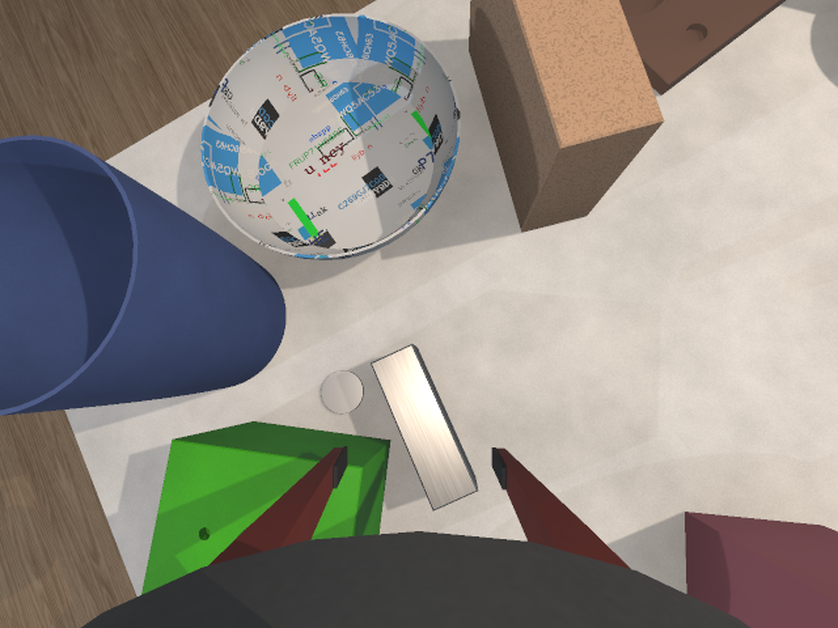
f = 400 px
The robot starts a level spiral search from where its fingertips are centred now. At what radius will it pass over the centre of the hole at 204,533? approximately 9 centimetres
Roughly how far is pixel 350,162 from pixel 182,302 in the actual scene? approximately 14 centimetres
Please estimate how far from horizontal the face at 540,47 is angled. approximately 0 degrees
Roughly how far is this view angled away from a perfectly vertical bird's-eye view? approximately 10 degrees
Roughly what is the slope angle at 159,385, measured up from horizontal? approximately 88 degrees
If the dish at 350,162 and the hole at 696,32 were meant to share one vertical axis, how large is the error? approximately 21 centimetres
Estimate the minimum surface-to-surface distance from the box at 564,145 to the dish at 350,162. approximately 2 centimetres
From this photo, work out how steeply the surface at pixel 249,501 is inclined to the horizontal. approximately 0 degrees
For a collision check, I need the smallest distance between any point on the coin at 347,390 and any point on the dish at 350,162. approximately 6 centimetres
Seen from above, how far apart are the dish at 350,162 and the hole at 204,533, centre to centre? approximately 18 centimetres
